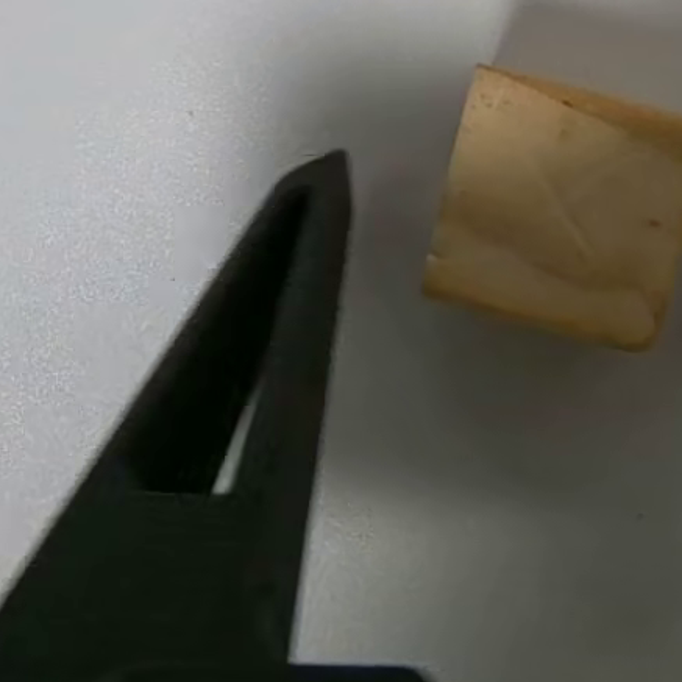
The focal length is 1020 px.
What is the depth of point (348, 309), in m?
0.13
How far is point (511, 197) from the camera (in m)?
0.10
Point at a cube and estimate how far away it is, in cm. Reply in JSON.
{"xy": [568, 203], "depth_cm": 10.4}
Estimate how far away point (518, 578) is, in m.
0.14
